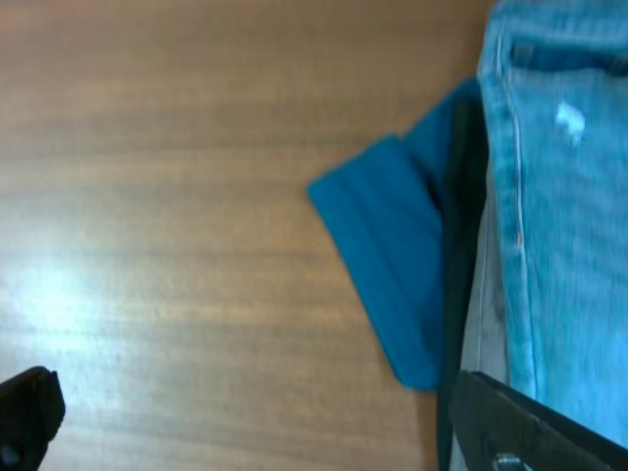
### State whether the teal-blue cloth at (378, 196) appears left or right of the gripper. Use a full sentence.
To bring the tool in line with the teal-blue cloth, nudge it right.

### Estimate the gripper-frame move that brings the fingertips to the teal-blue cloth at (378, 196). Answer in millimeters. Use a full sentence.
Using the gripper's own axes, the move from the fingertips to the teal-blue cloth at (378, 196) is 89 millimeters right, 34 millimeters down and 227 millimeters forward.

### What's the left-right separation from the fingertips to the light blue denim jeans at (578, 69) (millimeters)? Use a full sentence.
Taken left-right from the claw, the light blue denim jeans are located 235 millimeters right.

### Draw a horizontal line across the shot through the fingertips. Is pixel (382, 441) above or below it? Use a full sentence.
Pixel (382, 441) appears below the fingertips in the shot.

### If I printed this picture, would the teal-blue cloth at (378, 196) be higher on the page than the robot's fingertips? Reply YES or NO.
YES.

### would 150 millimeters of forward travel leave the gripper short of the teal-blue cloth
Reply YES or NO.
YES

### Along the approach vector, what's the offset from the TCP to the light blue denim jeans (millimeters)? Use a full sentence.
Along where the gripper points, the separation between its tips and the light blue denim jeans is 260 millimeters.

